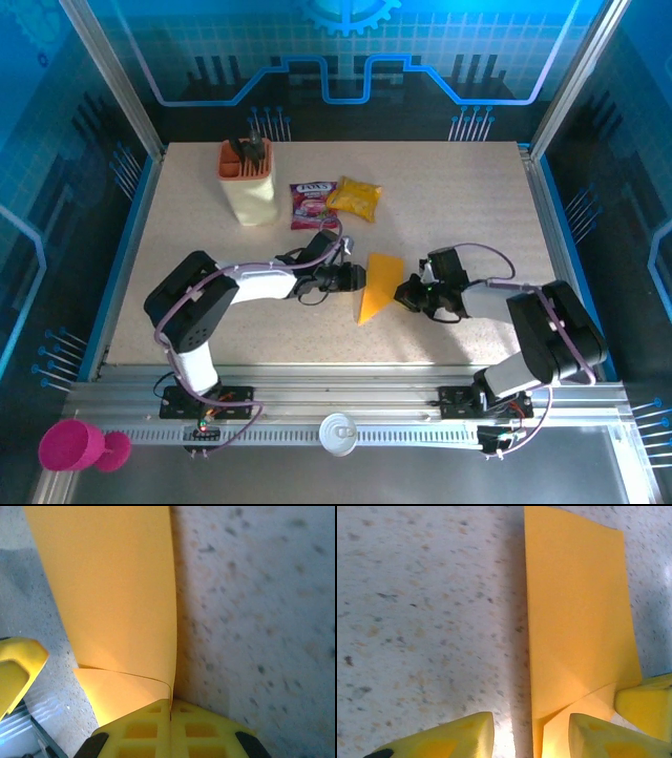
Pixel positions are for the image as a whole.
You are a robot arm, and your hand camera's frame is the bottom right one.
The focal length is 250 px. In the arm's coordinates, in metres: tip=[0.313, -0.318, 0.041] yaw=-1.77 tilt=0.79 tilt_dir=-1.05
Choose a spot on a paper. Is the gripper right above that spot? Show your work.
Paper: pixel (578, 611)
Where the gripper would land: (493, 708)
Error right in the image ~ 0.052 m
Error up in the image ~ 0.049 m
Image right, in the arm's axes = (cos(yaw), sin(yaw)) = (cos(-1.77), sin(-1.77)) = (-0.198, -0.980)
Image up, in the arm's axes = (-sin(yaw), cos(yaw)) = (0.980, -0.198)
Move = error right * image right + error up * image up = 0.052 * (-0.198, -0.980) + 0.049 * (0.980, -0.198) = (0.038, -0.061) m
Goal = tip + move = (0.313, -0.318) + (0.038, -0.061) = (0.351, -0.379) m
Distance to move = sqrt(0.038**2 + (-0.061)**2) = 0.072 m
Lined up (within 0.02 m)? 0.072 >= 0.02, so no
